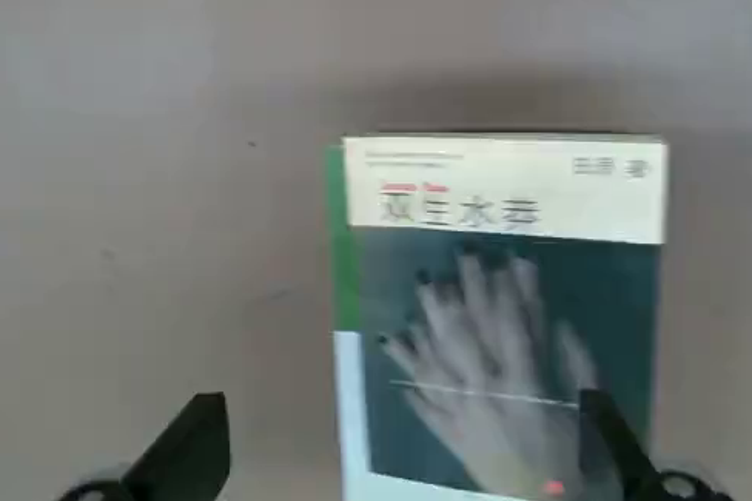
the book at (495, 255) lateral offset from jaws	4 cm to the right
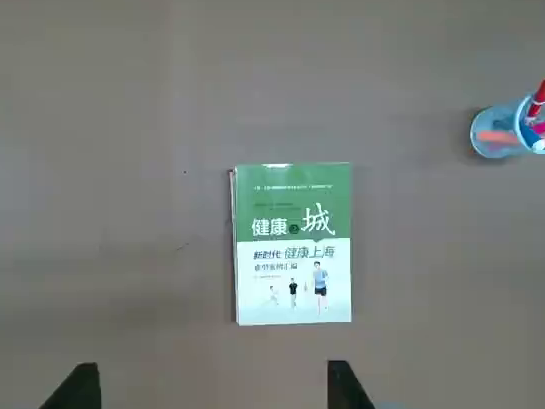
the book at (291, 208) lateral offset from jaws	9 cm to the right
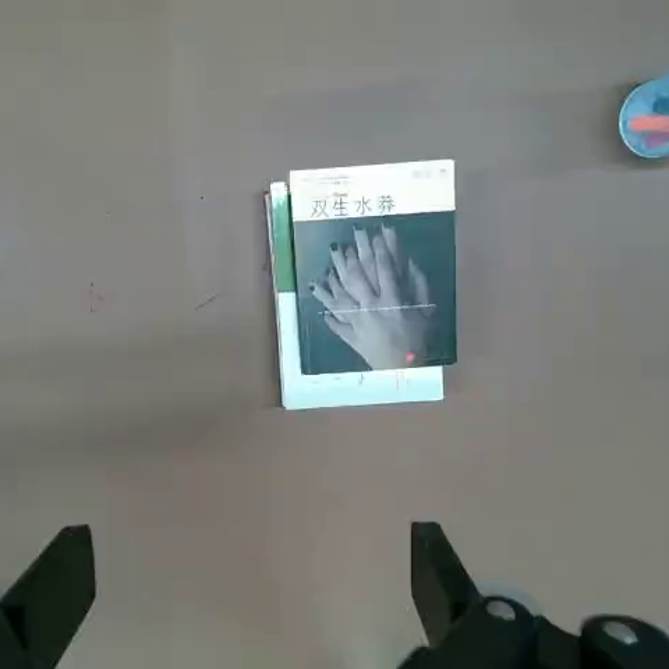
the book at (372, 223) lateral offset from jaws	9 cm to the right
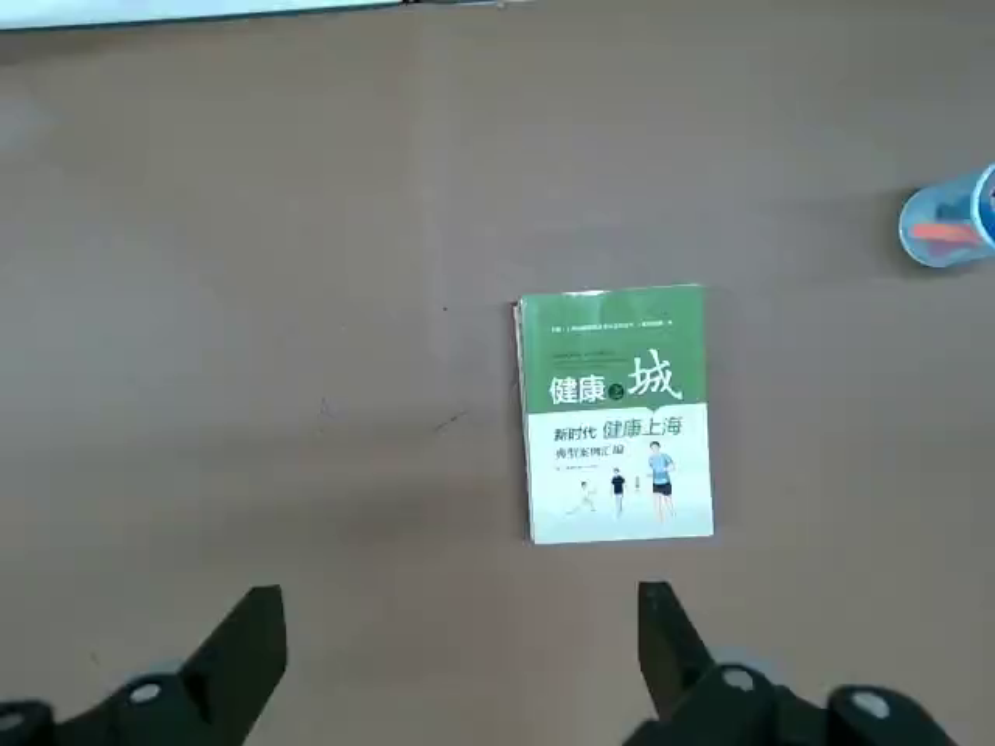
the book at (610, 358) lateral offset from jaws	11 cm to the right
